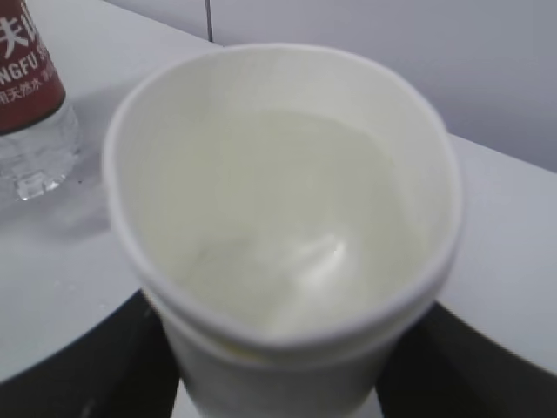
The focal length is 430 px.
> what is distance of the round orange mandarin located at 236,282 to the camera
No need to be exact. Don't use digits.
not in the image
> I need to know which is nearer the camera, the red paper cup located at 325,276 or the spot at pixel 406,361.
red paper cup not found
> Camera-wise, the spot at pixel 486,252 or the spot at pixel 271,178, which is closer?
the spot at pixel 271,178
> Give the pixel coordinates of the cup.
287,226
